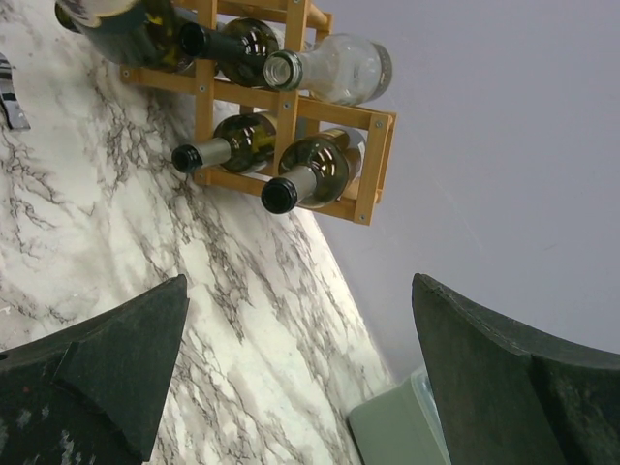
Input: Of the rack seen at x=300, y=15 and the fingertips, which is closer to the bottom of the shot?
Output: the fingertips
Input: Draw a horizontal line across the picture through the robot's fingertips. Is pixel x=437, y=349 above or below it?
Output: below
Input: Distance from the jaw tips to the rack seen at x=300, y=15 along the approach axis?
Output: 13.6 in
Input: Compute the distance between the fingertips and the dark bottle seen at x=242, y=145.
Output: 13.3 in
